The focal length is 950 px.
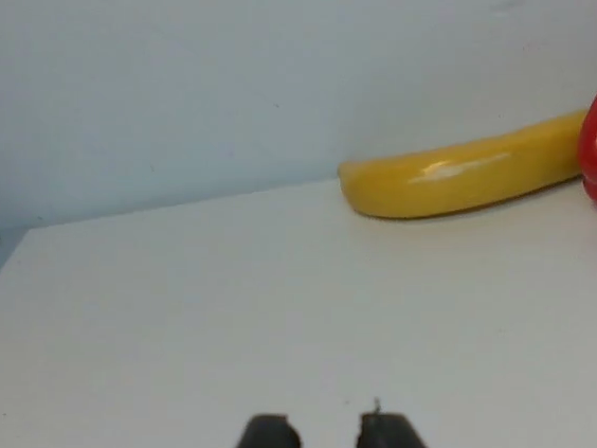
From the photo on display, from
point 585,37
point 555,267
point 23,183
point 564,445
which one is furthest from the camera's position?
point 23,183

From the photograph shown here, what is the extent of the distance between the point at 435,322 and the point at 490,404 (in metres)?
0.063

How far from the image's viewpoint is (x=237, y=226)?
56.5 cm

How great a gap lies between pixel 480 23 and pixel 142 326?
0.819ft

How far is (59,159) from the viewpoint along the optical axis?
0.603 m

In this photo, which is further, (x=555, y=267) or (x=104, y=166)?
(x=104, y=166)

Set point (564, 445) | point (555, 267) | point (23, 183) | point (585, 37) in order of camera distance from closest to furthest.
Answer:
1. point (564, 445)
2. point (555, 267)
3. point (585, 37)
4. point (23, 183)

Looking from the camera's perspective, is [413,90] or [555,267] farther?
[413,90]

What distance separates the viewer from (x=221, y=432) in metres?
0.407

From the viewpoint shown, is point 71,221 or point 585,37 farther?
point 71,221

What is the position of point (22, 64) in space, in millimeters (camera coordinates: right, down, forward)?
(-162, -94, 568)

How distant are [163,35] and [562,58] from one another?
22.8 centimetres

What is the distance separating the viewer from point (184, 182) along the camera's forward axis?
0.606m

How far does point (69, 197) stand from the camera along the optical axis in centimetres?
61.8

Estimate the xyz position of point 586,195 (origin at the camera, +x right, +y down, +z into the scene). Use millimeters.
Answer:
(152, -15, 504)

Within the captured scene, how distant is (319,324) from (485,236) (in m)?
0.102

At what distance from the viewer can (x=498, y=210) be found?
513 mm

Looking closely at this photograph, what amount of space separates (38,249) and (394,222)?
0.751 feet

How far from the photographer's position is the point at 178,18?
1.792 feet

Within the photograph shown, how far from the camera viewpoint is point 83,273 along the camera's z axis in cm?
55.7

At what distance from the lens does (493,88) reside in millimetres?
556

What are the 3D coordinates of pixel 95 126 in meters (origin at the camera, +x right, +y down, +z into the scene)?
(-0.124, -0.060, 0.589)

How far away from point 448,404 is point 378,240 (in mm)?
141
